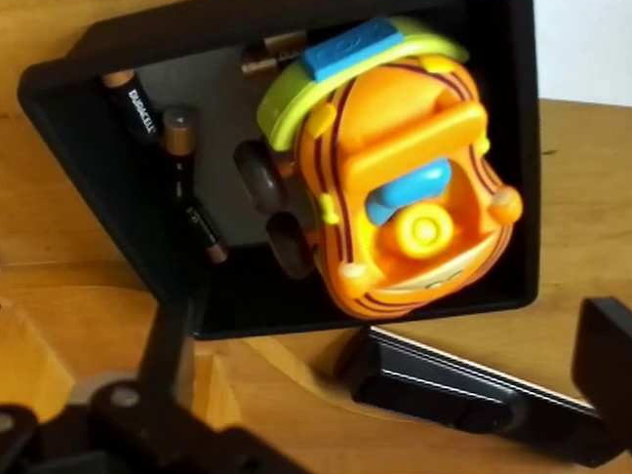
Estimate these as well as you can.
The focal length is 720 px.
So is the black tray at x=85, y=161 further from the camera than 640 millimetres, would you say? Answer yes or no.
No.
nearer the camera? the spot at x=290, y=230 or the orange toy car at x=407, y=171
The closer one is the orange toy car at x=407, y=171.
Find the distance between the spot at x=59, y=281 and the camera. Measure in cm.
The camera is 38.5 centimetres from the spot at x=59, y=281.
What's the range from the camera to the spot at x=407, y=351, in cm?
43.4 centimetres.
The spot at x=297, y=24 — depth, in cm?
The camera is 21.5 centimetres from the spot at x=297, y=24.
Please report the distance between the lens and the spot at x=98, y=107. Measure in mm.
I'd estimate 278 millimetres.
